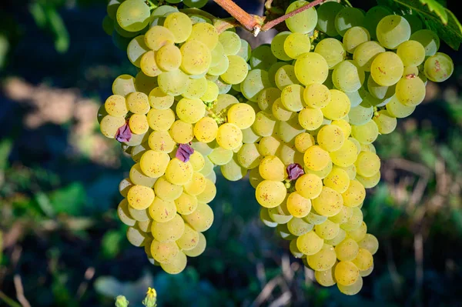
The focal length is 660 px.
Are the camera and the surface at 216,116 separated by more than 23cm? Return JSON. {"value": true}
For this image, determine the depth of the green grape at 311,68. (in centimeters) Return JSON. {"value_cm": 29}
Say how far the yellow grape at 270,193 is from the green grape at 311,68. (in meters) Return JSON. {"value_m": 0.06}
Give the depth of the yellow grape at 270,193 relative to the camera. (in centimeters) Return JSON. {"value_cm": 30}
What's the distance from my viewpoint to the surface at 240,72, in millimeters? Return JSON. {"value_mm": 295}
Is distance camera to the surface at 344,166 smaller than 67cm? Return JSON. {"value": true}
